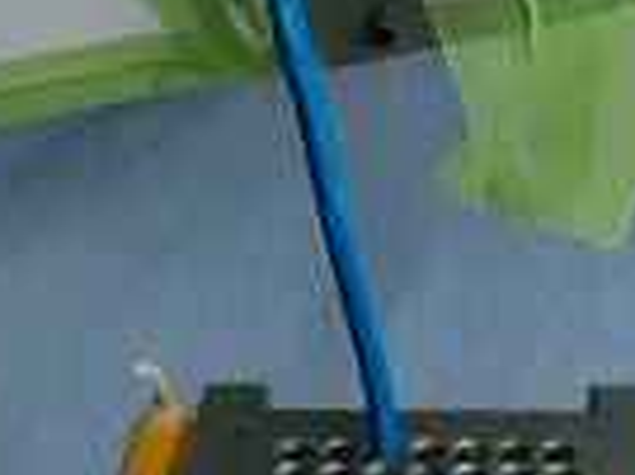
Give me the range from the camera to point column 152, row 340.
Approximately 61.9 cm.
In this picture, how far from the camera is point column 533, row 129?
Approximately 42.7 cm.
how far is point column 152, row 340 from point column 119, row 124 in real life
Approximately 9.7 cm.
which one closer to camera, point column 453, row 251 or point column 72, row 72?
Point column 72, row 72.
